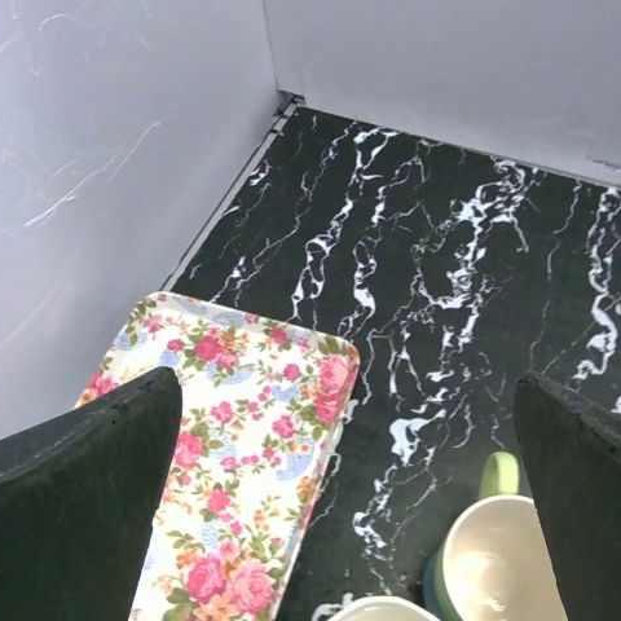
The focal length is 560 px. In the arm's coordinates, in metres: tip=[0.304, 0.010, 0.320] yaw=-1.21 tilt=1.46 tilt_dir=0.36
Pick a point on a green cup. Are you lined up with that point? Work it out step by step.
Green cup: pixel (488, 581)
Going straight down, the gripper lands at: (347, 571)
Gap right in the image ≈ 0.100 m
Gap up in the image ≈ -0.007 m
Image right, in the arm's axes = (cos(yaw), sin(yaw)) = (cos(-1.21), sin(-1.21)) = (0.353, -0.936)
Image up, in the arm's axes = (-sin(yaw), cos(yaw)) = (0.936, 0.353)
Move = gap right × image right + gap up × image up = 0.100 × (0.353, -0.936) + (-0.007) × (0.936, 0.353) = (0.029, -0.096) m
Goal = tip + move = (0.304, 0.010) + (0.029, -0.096) = (0.333, -0.086) m
Length of the move = √(0.029² + (-0.096)²) = 0.100 m
Lined up (within 0.02 m)? 0.100 ≥ 0.02, so no
